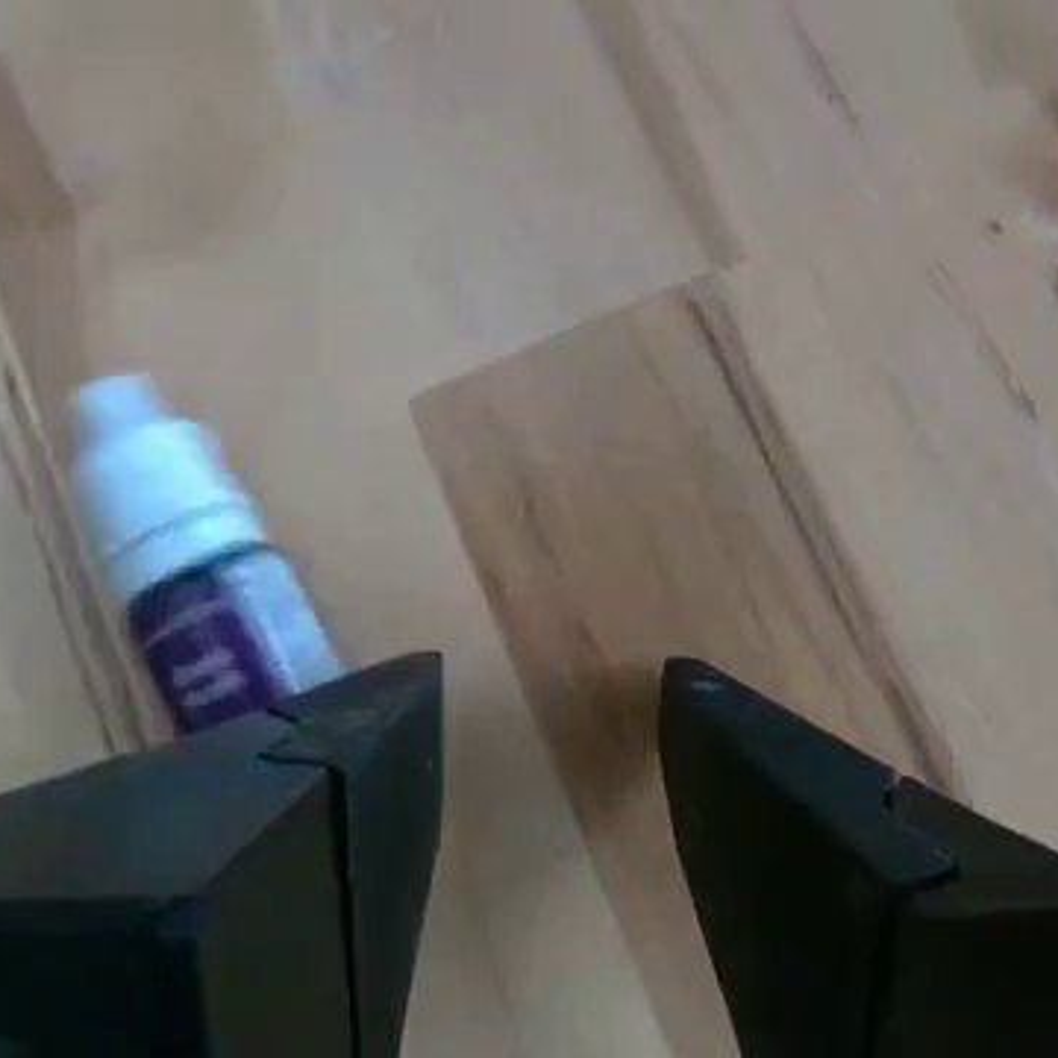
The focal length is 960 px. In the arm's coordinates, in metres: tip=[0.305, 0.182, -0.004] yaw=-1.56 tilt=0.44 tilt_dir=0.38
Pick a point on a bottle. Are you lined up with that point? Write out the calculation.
Bottle: pixel (230, 636)
Spot straight below the gripper: (569, 690)
Offset right in the image ≈ -0.035 m
Offset up in the image ≈ 0.007 m
Image right, in the arm's axes = (cos(yaw), sin(yaw)) = (cos(-1.56), sin(-1.56)) = (0.011, -1.000)
Image up, in the arm's axes = (-sin(yaw), cos(yaw)) = (1.000, 0.011)
Move = offset right × image right + offset up × image up = -0.035 × (0.011, -1.000) + 0.007 × (1.000, 0.011) = (0.007, 0.035) m
Goal = tip + move = (0.305, 0.182) + (0.007, 0.035) = (0.312, 0.217) m
Distance to move = √(0.007² + 0.035²) = 0.036 m
Lined up (within 0.02 m)? 0.036 ≥ 0.02, so no
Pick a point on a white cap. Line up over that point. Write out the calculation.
White cap: pixel (166, 504)
Spot straight below the gripper: (569, 690)
Offset right in the image ≈ -0.044 m
Offset up in the image ≈ 0.021 m
Image right, in the arm's axes = (cos(yaw), sin(yaw)) = (cos(-1.56), sin(-1.56)) = (0.011, -1.000)
Image up, in the arm's axes = (-sin(yaw), cos(yaw)) = (1.000, 0.011)
Move = offset right × image right + offset up × image up = -0.044 × (0.011, -1.000) + 0.021 × (1.000, 0.011) = (0.021, 0.044) m
Goal = tip + move = (0.305, 0.182) + (0.021, 0.044) = (0.326, 0.226) m
Distance to move = √(0.021² + 0.044²) = 0.049 m
Lined up already (within 0.02 m)? 0.049 ≥ 0.02, so no
